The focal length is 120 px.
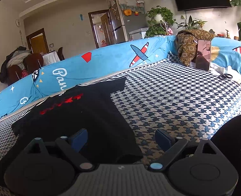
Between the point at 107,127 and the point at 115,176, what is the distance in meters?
0.202

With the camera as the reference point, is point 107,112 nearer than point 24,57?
Yes

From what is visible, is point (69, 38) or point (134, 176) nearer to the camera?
point (134, 176)

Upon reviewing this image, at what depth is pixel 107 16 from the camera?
3906mm

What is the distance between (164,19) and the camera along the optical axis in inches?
57.39

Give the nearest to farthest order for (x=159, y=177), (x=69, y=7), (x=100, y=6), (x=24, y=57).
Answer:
(x=159, y=177) → (x=24, y=57) → (x=69, y=7) → (x=100, y=6)

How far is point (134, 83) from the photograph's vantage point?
1.588ft

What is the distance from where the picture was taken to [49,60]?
1771 mm

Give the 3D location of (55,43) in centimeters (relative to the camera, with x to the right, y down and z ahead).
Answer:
(-233.8, -198.0, 352.5)

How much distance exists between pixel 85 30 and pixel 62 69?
396.6 centimetres

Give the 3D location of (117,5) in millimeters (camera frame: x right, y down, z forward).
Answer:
(-54, -1871, 1891)

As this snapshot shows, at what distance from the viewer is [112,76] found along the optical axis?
630mm

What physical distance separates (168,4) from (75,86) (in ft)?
6.588

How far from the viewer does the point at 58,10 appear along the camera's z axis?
119.09 inches

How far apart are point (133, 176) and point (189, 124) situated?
232 millimetres

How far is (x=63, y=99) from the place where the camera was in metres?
0.472

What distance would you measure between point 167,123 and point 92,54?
55.7cm

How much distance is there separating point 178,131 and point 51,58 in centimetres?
221.1

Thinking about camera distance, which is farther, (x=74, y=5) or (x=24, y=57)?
(x=74, y=5)

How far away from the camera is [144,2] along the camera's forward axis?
6.323 ft

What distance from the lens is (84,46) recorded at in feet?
12.734

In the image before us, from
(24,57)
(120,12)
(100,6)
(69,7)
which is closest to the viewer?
(24,57)

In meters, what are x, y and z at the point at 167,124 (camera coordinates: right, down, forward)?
(0.102, 0.056, 0.243)
